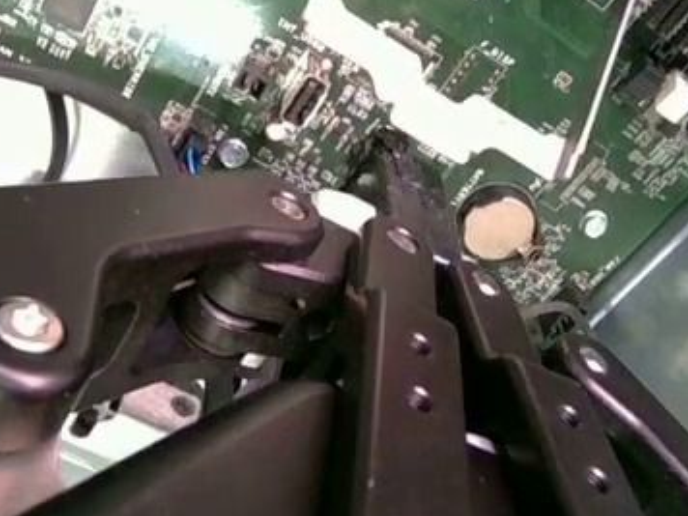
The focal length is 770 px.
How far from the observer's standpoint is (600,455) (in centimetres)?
9.3

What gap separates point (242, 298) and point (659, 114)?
0.14 metres

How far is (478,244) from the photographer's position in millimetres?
213

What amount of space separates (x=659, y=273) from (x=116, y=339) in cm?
16.2

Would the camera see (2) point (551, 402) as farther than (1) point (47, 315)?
Yes

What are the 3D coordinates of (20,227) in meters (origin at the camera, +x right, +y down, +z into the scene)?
(-0.036, -0.003, 0.085)

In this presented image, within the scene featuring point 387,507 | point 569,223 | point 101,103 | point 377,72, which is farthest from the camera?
point 569,223

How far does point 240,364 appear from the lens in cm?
11.4

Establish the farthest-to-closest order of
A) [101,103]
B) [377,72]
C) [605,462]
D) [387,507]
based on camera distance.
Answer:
[101,103]
[377,72]
[605,462]
[387,507]

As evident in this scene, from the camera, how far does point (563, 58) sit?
19.0 cm

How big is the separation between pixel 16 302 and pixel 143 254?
0.065ft

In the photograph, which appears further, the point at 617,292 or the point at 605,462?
the point at 617,292

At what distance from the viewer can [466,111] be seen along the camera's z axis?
14.6cm

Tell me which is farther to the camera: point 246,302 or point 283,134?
point 283,134

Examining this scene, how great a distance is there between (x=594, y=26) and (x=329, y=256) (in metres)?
0.10

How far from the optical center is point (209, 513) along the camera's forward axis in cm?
7.0

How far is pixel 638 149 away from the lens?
0.20 meters

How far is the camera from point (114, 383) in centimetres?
10.0

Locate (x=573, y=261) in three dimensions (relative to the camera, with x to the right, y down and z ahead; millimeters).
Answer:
(67, 1, 223)

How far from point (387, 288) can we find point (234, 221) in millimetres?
23

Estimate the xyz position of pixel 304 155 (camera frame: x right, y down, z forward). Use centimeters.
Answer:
(-1.1, -2.7, 20.4)

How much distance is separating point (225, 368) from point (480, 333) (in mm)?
38

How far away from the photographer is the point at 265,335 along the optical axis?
115mm
